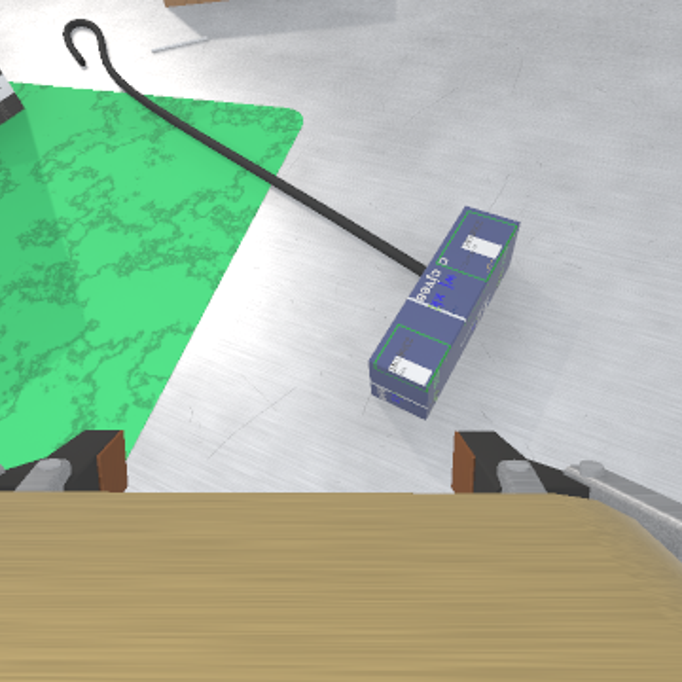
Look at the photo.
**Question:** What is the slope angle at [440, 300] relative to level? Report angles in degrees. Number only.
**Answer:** 0

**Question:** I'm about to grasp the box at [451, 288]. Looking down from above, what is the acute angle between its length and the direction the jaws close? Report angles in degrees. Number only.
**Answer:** 58

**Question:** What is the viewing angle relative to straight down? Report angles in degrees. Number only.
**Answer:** 33

